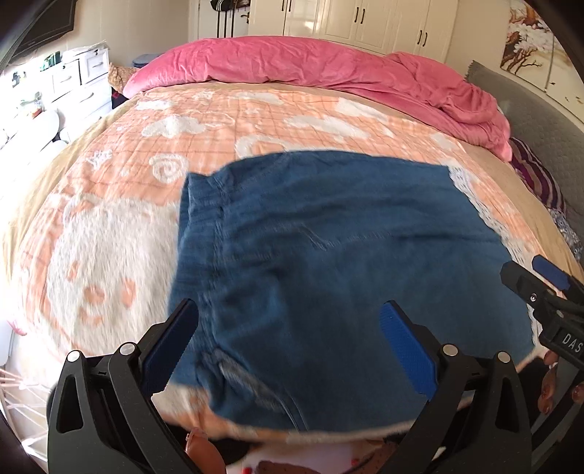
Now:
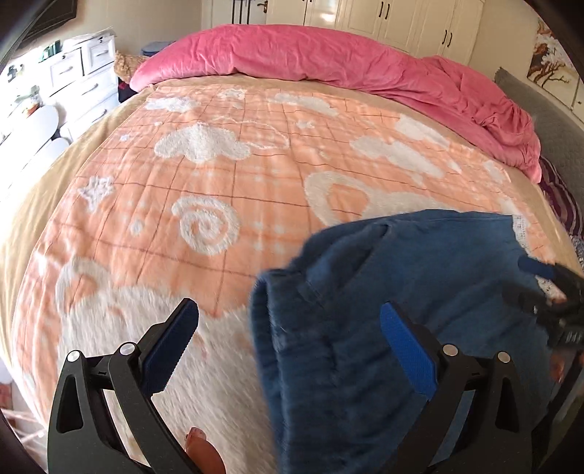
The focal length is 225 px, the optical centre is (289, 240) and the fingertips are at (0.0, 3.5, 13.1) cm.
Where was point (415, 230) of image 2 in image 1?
[317, 161]
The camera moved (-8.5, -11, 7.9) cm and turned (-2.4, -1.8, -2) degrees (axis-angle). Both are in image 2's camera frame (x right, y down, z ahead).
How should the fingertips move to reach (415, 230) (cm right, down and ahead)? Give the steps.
Same point in image 1: (317, 161)
Lens distortion: too large to triangulate
Depth by eye ≈ 20.8 cm
Right of the camera ≈ 13.1 cm
Down from the camera ≈ -1.1 cm
From the fingertips = (right, down, depth) − fingertips = (13.1, -1.1, 20.8) − (0.0, 3.5, 13.1) = (13.1, -4.6, 7.7) cm
Would closing now pinch that exact spot? no
